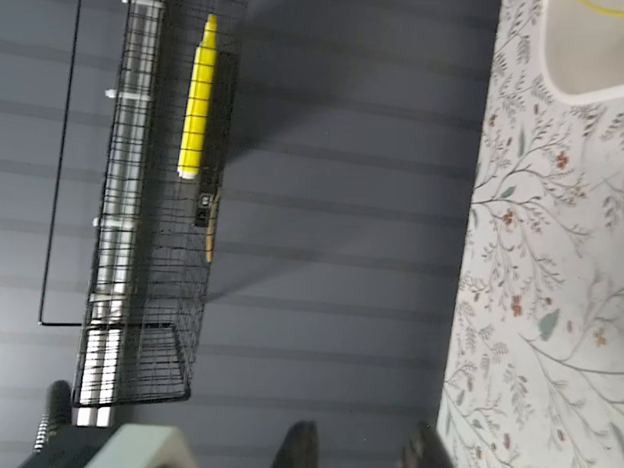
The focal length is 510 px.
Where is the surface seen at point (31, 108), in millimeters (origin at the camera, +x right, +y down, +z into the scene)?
(-284, -125, 548)

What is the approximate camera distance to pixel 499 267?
1.571 ft

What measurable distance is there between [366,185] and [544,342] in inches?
10.47

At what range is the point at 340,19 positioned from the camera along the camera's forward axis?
1.812 feet

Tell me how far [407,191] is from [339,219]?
0.284 ft

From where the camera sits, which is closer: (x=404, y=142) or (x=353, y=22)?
(x=353, y=22)

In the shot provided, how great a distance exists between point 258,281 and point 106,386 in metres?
0.185

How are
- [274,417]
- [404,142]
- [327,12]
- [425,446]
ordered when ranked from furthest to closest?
[274,417] → [404,142] → [327,12] → [425,446]

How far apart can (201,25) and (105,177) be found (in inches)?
6.87

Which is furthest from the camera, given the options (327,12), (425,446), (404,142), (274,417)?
(274,417)

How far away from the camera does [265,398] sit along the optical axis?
642mm

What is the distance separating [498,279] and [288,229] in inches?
9.41

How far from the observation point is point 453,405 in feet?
1.849

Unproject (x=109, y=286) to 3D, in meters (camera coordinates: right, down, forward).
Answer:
(-0.206, 0.046, 0.570)

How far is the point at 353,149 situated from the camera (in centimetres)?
58.5

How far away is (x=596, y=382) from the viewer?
1.097ft

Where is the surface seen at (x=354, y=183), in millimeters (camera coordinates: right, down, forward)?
(51, -57, 595)

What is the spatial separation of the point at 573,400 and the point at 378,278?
29.0cm

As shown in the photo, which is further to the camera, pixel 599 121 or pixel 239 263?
pixel 239 263

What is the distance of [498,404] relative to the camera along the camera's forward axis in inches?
18.27

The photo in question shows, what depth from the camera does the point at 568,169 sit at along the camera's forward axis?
37.5 cm

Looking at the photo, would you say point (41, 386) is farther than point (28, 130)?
Yes

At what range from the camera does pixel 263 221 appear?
1.949 feet
